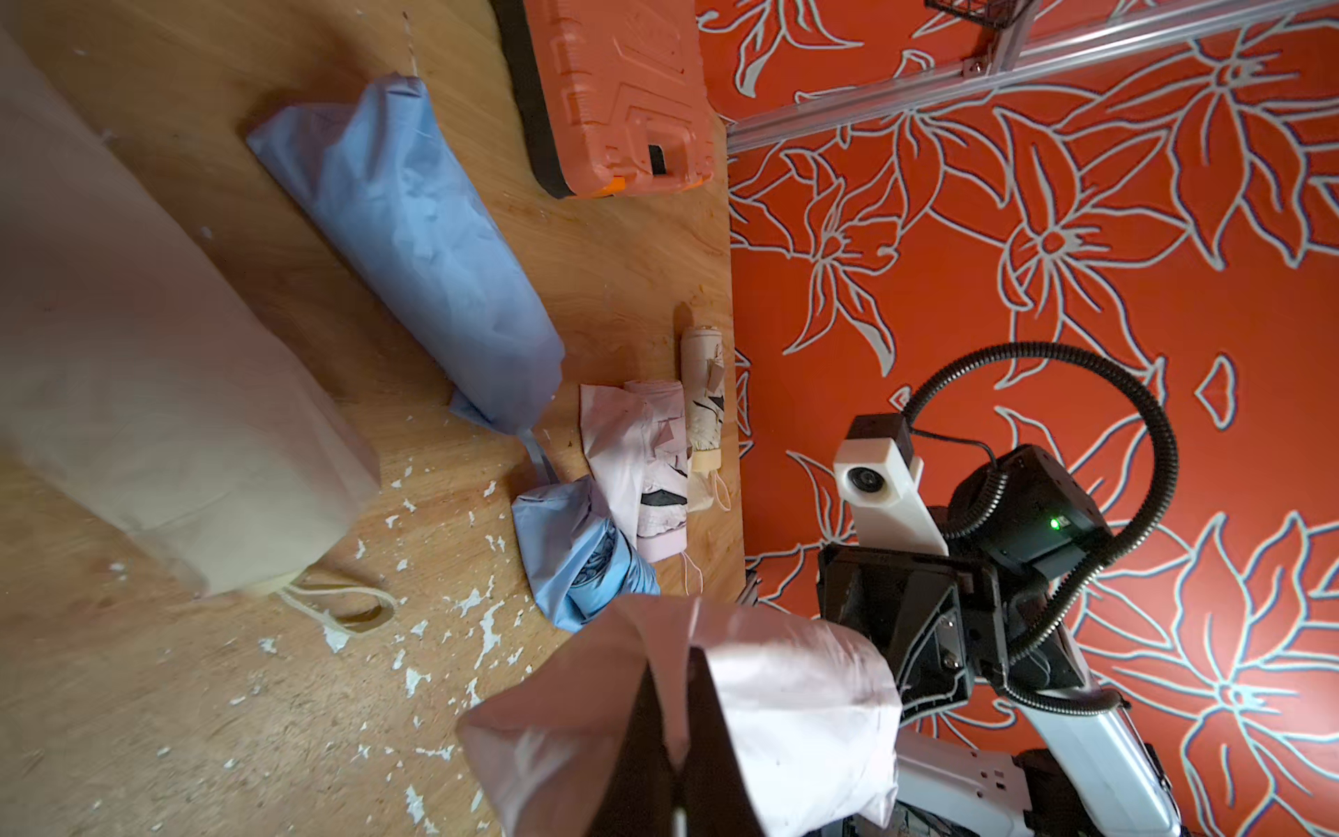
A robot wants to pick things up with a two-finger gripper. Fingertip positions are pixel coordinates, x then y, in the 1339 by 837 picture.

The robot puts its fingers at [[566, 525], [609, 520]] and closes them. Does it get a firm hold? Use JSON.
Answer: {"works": true}

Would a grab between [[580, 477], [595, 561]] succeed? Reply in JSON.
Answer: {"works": false, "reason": "slips"}

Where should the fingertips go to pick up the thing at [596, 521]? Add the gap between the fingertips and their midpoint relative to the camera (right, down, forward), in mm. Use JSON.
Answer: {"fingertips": [[564, 502], [616, 518]], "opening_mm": 62, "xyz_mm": [-55, 64, 304]}

